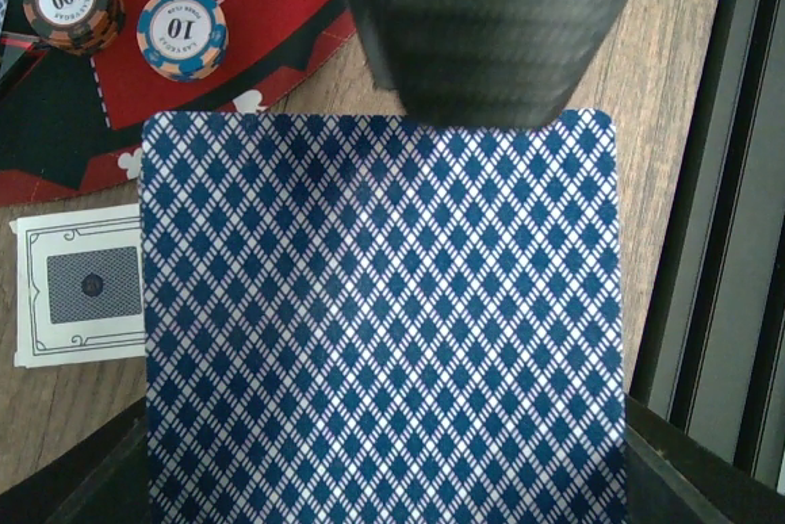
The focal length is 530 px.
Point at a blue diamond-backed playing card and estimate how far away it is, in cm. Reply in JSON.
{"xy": [385, 295], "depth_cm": 6.8}
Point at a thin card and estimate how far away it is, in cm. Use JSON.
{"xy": [77, 259], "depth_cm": 22.4}
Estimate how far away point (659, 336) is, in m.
0.228
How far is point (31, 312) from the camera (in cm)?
22.3
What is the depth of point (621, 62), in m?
0.239
